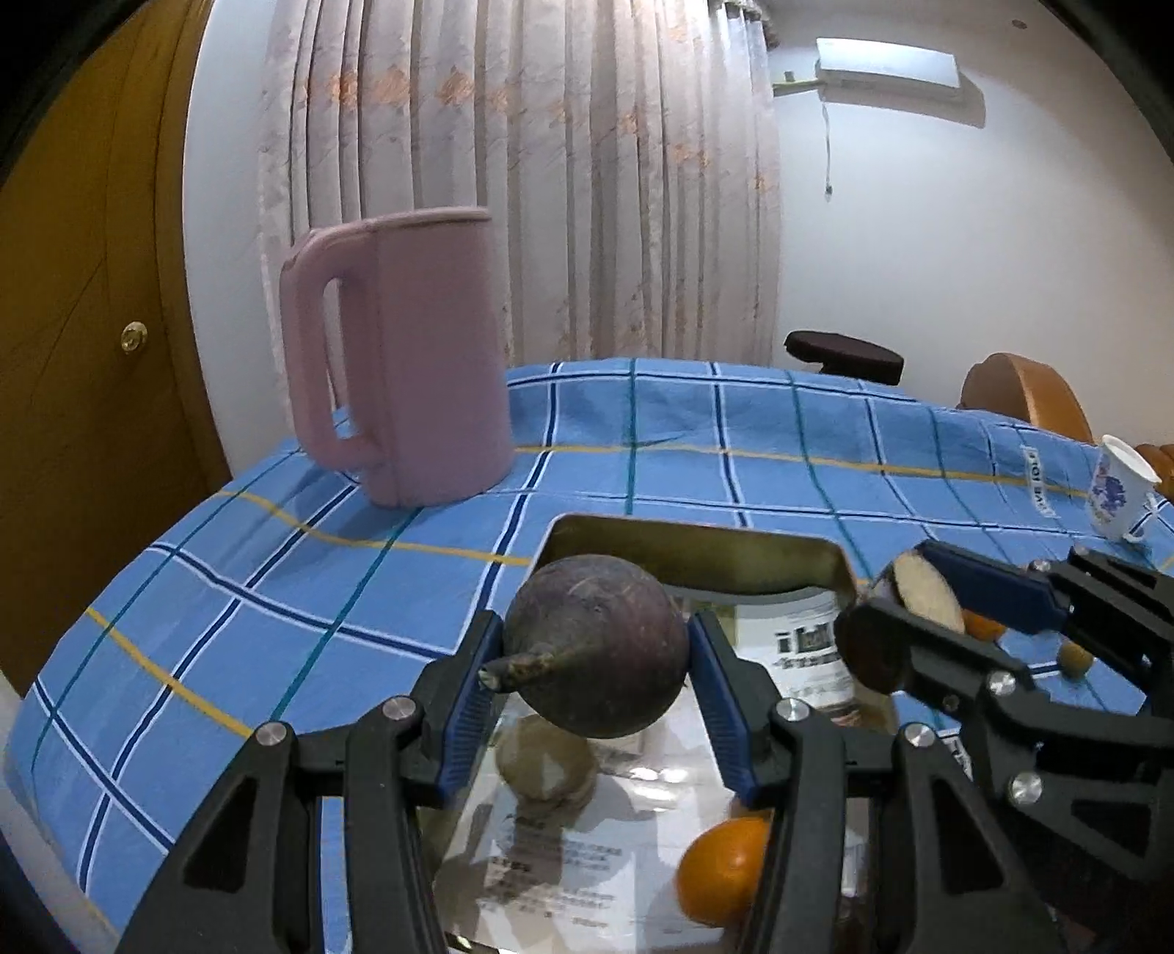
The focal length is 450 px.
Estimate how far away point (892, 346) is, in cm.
202.3
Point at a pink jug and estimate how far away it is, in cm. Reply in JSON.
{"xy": [422, 352], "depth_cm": 27.5}
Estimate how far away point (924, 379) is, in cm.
198.2
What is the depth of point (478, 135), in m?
0.771
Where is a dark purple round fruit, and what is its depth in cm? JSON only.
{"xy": [596, 641], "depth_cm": 9.6}
